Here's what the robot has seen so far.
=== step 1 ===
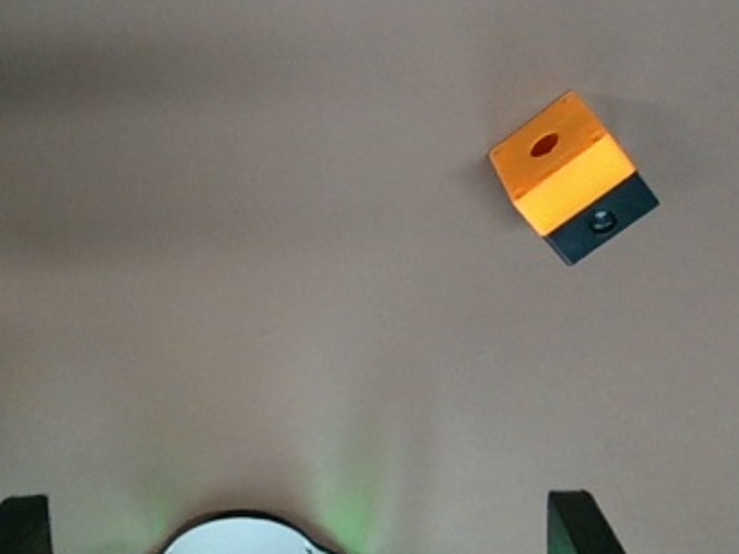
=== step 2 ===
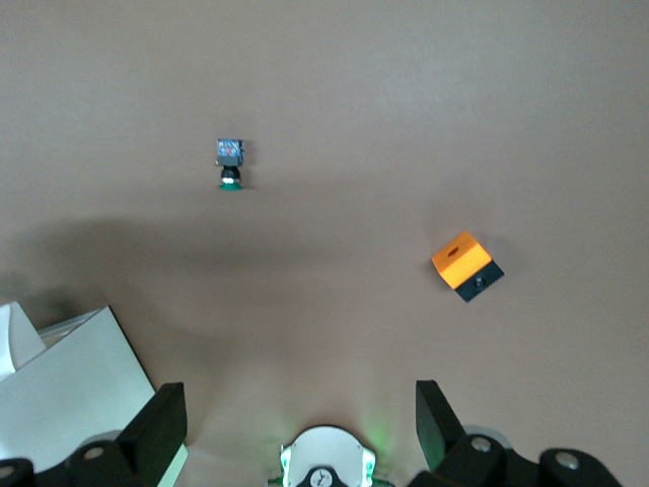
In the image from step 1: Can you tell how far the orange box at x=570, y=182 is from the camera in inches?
20.4
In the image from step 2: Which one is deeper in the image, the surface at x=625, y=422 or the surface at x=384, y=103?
surface at x=625, y=422
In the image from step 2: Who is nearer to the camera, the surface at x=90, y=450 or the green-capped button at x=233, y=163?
surface at x=90, y=450
